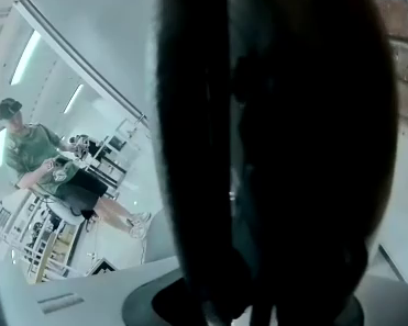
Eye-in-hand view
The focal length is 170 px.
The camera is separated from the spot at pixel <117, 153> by 4.00m.
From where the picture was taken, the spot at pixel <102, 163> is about 3.75m away.
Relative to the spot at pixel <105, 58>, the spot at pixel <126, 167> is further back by 3.31m.
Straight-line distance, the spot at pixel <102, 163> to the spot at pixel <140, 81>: 3.75m.
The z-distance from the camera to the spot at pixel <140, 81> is 0.64m.
